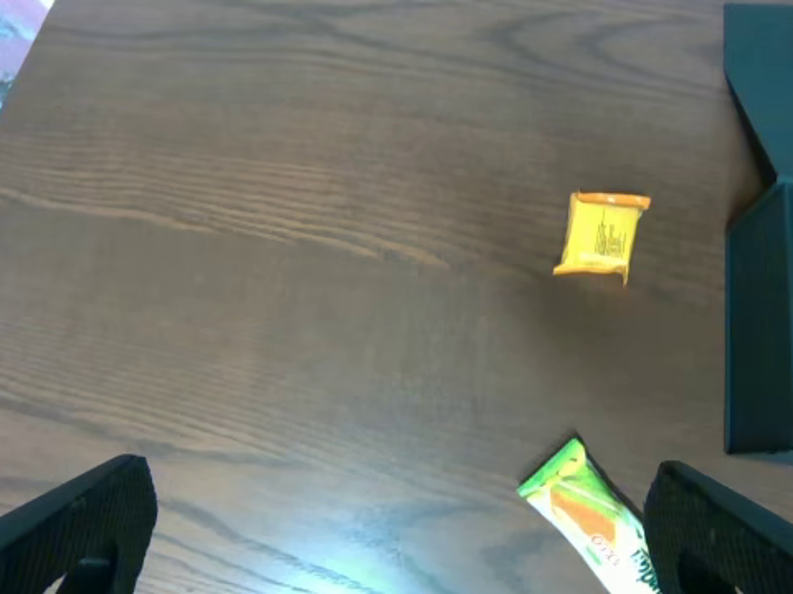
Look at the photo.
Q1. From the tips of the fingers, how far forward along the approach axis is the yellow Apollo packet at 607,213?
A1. 34.4 centimetres ahead.

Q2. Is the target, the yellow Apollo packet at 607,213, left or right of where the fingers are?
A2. The answer is right.

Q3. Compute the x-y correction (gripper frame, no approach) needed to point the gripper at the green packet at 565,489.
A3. Shift 12.0 centimetres to the right and 21.4 centimetres down.

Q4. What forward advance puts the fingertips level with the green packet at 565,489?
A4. Still 20.7 centimetres.

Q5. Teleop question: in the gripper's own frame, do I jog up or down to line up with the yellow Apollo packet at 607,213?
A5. Move the gripper down.

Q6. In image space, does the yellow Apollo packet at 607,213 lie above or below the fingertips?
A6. The yellow Apollo packet at 607,213 appears above the fingertips in the shot.

